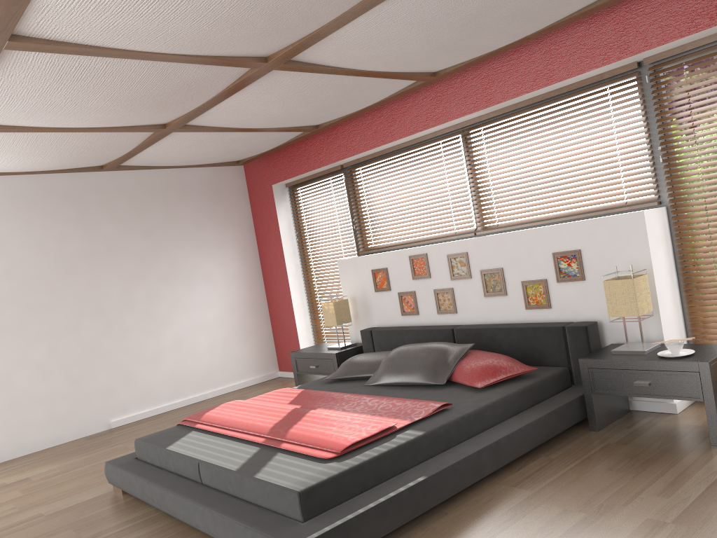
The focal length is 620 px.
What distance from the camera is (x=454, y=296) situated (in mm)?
4787

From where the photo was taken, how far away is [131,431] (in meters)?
5.55

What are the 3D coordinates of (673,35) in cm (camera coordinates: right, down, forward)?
(175, -130, 344)

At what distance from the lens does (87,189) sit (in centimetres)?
588

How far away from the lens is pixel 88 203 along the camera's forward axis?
587 centimetres

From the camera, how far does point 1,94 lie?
3225 millimetres

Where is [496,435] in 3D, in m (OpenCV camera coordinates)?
(0.71, 0.86, 3.21)

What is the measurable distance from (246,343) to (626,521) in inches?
193

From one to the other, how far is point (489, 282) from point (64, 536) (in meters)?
3.10

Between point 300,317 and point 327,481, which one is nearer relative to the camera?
point 327,481

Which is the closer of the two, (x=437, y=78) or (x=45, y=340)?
(x=437, y=78)

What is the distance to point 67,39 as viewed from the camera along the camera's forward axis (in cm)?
274

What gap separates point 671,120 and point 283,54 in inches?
92.0

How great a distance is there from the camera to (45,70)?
3.01 metres

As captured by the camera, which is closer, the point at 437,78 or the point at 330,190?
the point at 437,78

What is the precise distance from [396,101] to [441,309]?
1.74 m

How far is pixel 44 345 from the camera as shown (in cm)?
552

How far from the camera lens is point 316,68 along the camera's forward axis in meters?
3.70

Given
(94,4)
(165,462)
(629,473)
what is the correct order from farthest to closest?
(165,462), (629,473), (94,4)

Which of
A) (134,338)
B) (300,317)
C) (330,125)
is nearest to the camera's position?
(330,125)

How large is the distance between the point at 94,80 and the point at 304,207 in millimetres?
3537

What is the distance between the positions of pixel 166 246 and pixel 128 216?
0.48 metres

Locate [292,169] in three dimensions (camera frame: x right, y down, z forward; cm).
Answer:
(-67, -101, 631)
